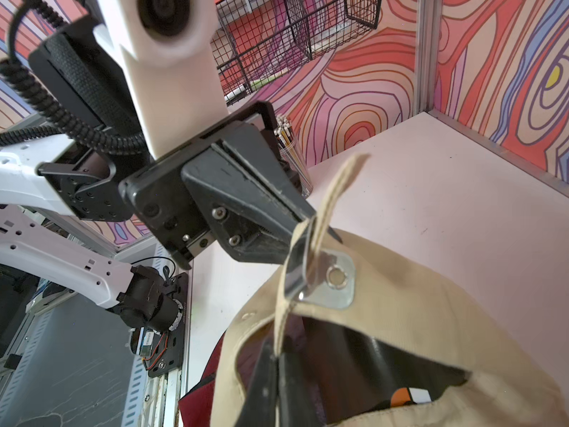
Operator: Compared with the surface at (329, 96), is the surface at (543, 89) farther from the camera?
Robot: No.
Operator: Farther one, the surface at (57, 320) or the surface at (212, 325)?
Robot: The surface at (57, 320).
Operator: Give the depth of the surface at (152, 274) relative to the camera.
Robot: About 0.450m.
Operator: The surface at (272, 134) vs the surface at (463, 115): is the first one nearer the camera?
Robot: Yes.
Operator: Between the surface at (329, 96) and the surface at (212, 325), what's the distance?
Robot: About 0.575m.
